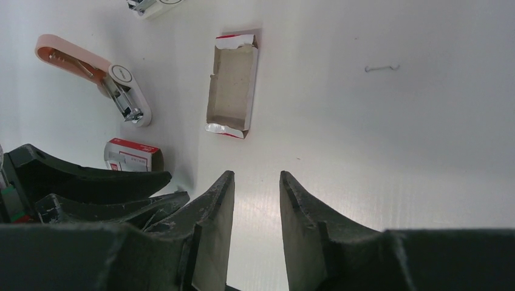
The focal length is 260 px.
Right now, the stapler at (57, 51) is 21.2 cm from the gripper tips.
